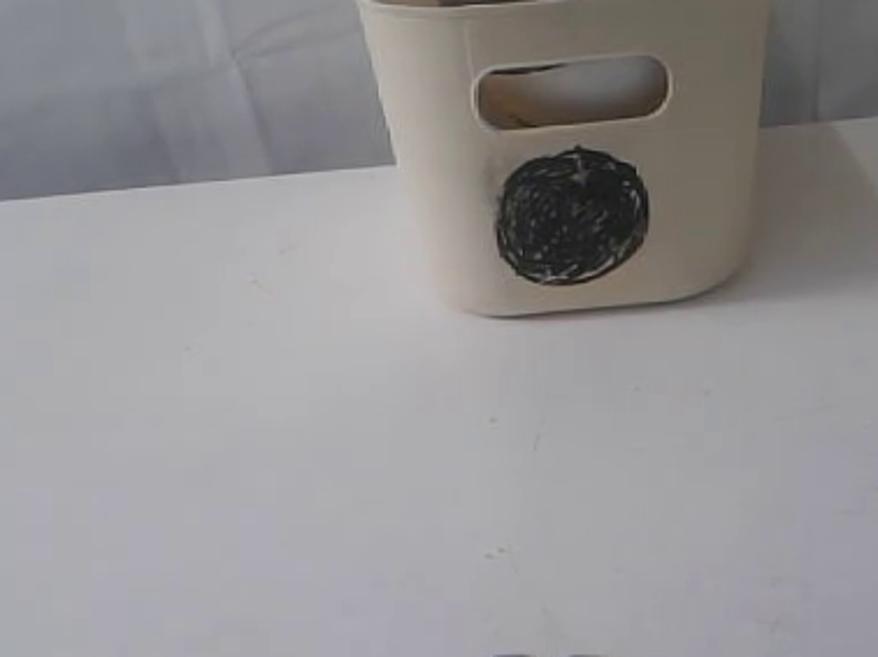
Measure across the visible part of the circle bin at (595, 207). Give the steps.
Physical span ~ 15.4 cm
Edge pixels: (389, 123), (758, 123)
Apparent span = 758 - 389 = 369 px
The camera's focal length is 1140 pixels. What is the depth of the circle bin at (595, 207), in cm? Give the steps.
Distance = focal length * physical span / apparent span = 1140 * 15.4 / 369 = 47.6 cm
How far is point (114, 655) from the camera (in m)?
0.368
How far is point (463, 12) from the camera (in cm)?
43.0
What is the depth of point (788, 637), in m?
0.345
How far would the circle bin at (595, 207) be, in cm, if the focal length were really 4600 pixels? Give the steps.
Distance = focal length * physical span / apparent span = 4600 * 15.4 / 369 = 192.0 cm
